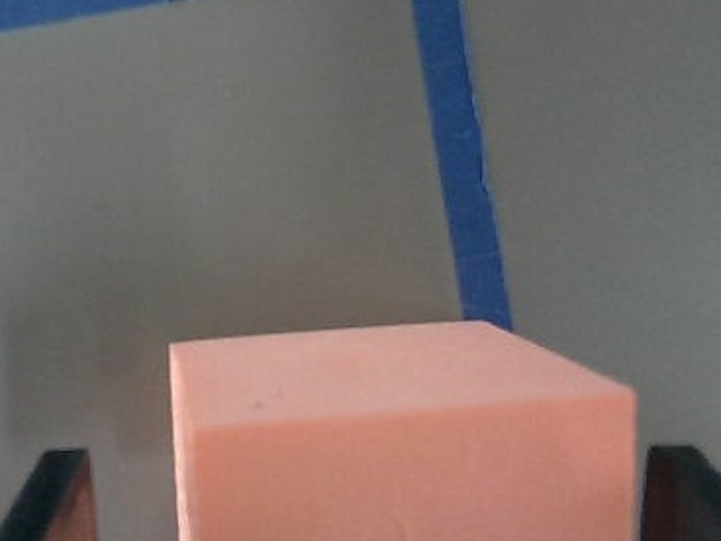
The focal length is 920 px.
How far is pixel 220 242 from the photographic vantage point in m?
0.173

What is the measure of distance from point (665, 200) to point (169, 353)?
0.345ft

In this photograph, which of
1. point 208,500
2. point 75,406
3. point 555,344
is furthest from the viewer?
point 555,344

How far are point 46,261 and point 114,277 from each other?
13 millimetres

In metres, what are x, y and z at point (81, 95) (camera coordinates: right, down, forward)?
(-0.051, -0.032, 0.164)

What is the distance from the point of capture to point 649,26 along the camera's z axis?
0.188 metres

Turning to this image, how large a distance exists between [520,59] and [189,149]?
0.067 meters

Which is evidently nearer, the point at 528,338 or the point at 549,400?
the point at 549,400

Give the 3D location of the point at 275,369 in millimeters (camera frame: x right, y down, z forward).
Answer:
(-14, 16, 146)

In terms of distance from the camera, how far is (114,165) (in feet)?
0.548

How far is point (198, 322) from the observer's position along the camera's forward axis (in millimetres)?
174

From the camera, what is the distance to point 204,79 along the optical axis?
0.169 m

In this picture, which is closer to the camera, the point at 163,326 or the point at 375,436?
the point at 375,436

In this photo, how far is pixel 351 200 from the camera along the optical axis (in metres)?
0.178

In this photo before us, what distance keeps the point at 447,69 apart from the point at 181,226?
0.060m

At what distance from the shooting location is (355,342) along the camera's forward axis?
0.546 ft

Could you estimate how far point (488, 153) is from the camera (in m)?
0.183

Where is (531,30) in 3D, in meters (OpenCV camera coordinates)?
(0.034, -0.047, 0.182)

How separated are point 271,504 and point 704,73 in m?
0.131

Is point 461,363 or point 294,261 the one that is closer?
point 461,363

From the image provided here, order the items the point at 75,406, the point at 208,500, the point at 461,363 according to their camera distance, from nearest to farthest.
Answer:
the point at 208,500 → the point at 461,363 → the point at 75,406

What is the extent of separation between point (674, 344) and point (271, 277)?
0.284 ft

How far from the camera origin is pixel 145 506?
0.176 m
